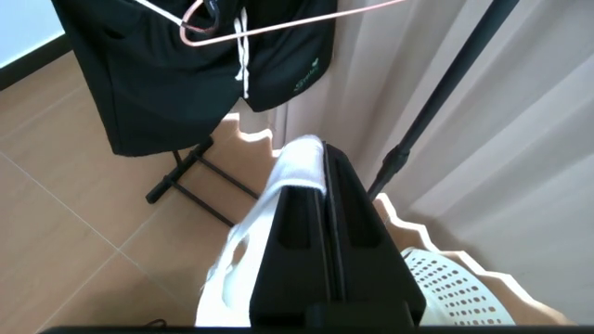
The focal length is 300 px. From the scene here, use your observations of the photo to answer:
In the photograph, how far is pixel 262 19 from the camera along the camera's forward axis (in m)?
0.572

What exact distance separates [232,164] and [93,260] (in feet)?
2.054

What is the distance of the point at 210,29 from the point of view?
1.722 ft

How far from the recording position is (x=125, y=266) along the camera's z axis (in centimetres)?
107.9

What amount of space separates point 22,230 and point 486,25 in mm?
1522

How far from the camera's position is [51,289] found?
3.358ft

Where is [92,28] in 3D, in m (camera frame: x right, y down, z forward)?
(-0.334, -0.233, 0.481)

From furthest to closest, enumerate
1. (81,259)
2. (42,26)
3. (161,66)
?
(42,26), (81,259), (161,66)

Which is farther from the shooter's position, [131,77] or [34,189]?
[34,189]

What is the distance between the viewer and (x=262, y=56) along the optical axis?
2.117ft

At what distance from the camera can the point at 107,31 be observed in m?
0.500

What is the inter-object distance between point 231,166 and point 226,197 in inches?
5.59

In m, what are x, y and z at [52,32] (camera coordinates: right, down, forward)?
(-1.294, -0.730, 1.557)

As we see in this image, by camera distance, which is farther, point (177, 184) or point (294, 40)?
point (177, 184)

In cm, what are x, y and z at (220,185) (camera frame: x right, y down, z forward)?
(-31.2, 6.6, 124.8)

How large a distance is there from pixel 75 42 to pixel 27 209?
1.016m

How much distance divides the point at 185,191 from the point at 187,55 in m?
0.755

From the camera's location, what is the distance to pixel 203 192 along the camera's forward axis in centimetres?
123.0

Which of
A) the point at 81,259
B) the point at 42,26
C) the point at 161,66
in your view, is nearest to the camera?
the point at 161,66

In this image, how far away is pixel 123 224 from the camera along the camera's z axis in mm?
1151

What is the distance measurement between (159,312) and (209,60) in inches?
34.59

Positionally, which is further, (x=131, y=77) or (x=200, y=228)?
(x=200, y=228)

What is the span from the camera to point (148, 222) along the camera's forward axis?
1165mm
